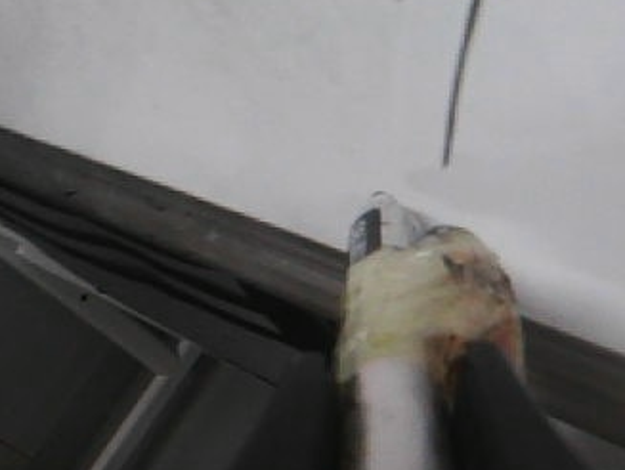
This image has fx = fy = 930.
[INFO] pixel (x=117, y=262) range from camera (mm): 615
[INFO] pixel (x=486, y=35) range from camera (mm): 193
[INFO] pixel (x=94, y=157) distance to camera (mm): 319
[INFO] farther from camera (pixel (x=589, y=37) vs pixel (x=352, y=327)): pixel (x=589, y=37)
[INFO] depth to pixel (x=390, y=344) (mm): 112
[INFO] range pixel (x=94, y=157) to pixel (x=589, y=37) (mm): 191
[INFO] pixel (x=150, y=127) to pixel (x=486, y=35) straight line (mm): 131
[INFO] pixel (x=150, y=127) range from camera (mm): 291
